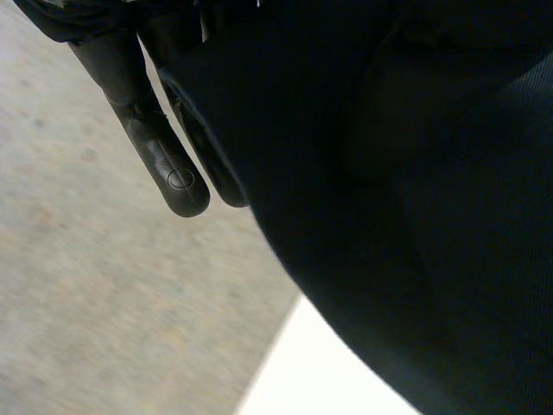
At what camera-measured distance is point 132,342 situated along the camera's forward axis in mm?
514

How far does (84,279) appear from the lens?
1.657 ft

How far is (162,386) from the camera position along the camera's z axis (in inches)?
20.45

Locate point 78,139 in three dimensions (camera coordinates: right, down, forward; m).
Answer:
(-0.305, -0.109, 0.516)

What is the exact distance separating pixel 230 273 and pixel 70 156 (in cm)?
30.4

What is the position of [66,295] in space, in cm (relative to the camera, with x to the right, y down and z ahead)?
(-31.2, 12.6, 49.9)

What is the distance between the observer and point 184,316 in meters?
0.53

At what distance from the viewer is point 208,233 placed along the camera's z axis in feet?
1.80

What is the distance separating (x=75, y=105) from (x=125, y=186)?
0.15m

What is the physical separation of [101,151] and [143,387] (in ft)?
1.21

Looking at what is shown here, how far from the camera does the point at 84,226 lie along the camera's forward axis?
0.51m

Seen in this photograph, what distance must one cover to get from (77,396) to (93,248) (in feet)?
0.71

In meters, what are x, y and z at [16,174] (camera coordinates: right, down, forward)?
(-0.383, -0.053, 0.494)

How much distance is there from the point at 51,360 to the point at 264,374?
1.030 feet

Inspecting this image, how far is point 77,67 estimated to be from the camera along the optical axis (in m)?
0.52

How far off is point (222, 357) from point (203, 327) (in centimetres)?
5.8

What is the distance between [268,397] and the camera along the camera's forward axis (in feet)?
1.56

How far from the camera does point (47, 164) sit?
1.653 ft
